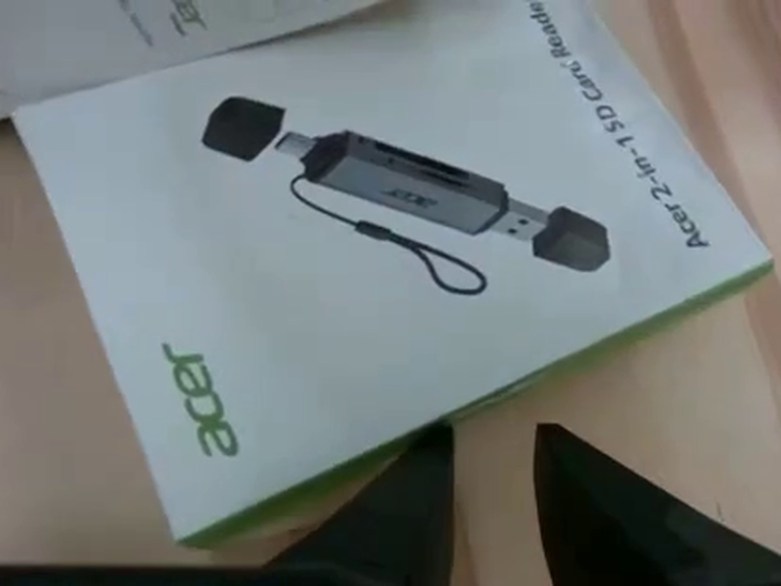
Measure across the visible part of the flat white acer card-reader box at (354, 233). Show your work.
Real span ≈ 11.9 cm
Edges: (98, 332), (668, 112)
Span in the image = √((668 − 98)² + (332 − 112)²) = 611 px
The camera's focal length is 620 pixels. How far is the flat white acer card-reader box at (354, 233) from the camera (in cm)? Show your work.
Depth = focal length × real span ÷ span in the image = 620 × 11.9 ÷ 611 = 12.1 cm
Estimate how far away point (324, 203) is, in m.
0.114
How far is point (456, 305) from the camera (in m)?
0.110
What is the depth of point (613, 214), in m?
0.120
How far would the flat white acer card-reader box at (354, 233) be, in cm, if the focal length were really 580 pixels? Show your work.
Depth = focal length × real span ÷ span in the image = 580 × 11.9 ÷ 611 = 11.3 cm
